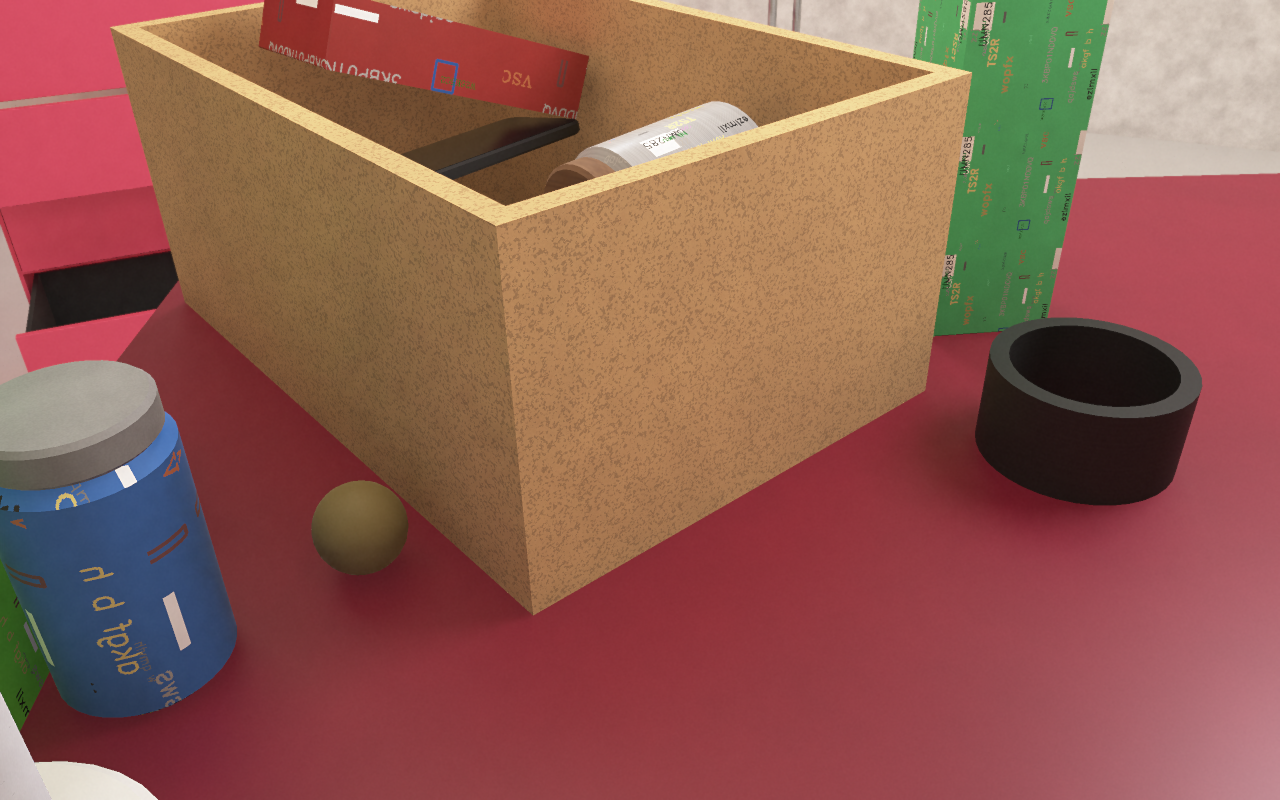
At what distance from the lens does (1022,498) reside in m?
0.493

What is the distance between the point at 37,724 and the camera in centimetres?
39.0

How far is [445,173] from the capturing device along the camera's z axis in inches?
23.60

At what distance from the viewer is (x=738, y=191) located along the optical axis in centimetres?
41.2

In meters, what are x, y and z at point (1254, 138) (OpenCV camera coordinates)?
(1.851, -0.788, 3.206)

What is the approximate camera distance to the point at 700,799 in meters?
0.358

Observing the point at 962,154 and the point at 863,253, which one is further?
the point at 962,154

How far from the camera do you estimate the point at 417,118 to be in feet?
2.372

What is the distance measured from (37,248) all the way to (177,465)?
1.742 m

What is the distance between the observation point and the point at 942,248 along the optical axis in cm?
52.8

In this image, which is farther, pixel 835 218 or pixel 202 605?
pixel 835 218

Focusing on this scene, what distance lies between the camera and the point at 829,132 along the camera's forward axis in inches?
17.10

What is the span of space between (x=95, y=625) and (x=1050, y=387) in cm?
45.0

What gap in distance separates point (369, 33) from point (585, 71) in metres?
0.147

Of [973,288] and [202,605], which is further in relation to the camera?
[973,288]

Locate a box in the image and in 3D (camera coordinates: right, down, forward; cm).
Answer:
[425, 53], at (-11.7, -19.0, 58.2)

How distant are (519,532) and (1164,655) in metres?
0.253

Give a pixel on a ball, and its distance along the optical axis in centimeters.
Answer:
[359,527], 43.2 centimeters

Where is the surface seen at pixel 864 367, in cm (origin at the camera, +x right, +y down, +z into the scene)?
(11.1, -1.6, 52.5)
